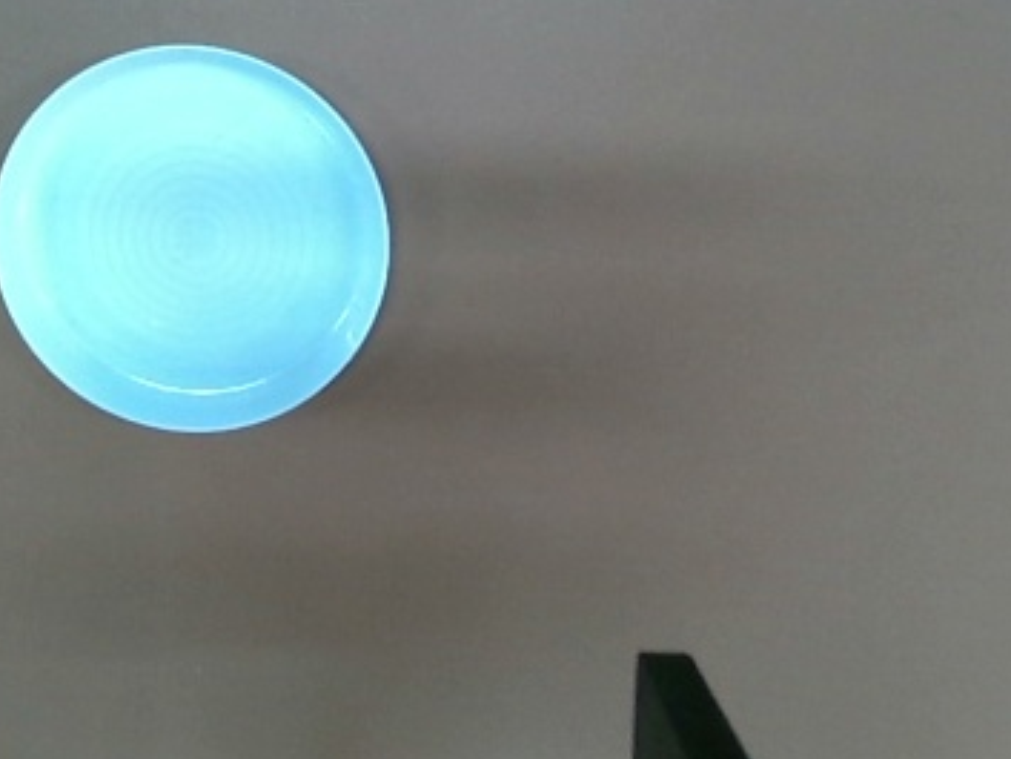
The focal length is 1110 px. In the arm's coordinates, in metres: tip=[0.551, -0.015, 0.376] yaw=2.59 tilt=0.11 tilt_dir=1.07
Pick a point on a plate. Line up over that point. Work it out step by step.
Plate: at (193, 250)
Where the gripper would land: (358, 228)
Offset right in the picture ~ -0.079 m
Offset up in the picture ~ -0.010 m
Picture right, in the arm's axes = (cos(yaw), sin(yaw)) = (cos(2.59), sin(2.59)) = (-0.852, 0.524)
Picture up, in the arm's axes = (-sin(yaw), cos(yaw)) = (-0.524, -0.852)
Move = offset right * picture right + offset up * picture up = -0.079 * (-0.852, 0.524) + (-0.010) * (-0.524, -0.852) = (0.073, -0.033) m
Target = tip + move = (0.551, -0.015) + (0.073, -0.033) = (0.624, -0.048) m
Distance to move = sqrt(0.073**2 + (-0.033)**2) = 0.080 m
Lined up before moving (within 0.02 m)? 0.080 >= 0.02, so no
